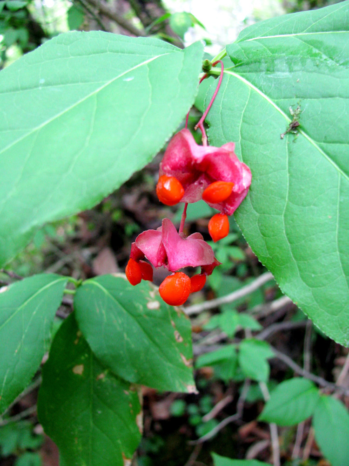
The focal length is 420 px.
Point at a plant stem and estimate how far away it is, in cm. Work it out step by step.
Position in the image: (230, 296)
Edge pixels: (186, 313), (272, 277)
Apparent size = √((272 - 186)² + (313 - 277)²) = 93 px
Real size ≈ 5.7 cm
Distance = focal length · real size / apparent size = 420 · 5.7 / 93 = 25.7 cm
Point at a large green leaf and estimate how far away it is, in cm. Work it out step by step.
Position in the image: (136, 332)
Edge pixels: (81, 285), (194, 385)
Apparent size = √((194 - 81)² + (385 - 285)²) = 151 px
Real size ≈ 4.8 cm
Distance = focal length · real size / apparent size = 420 · 4.8 / 151 = 13.4 cm
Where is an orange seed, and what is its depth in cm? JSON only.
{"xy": [175, 289], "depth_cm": 9.6}
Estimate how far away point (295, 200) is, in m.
0.10
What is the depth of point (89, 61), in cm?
9.9
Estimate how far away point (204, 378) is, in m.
0.29
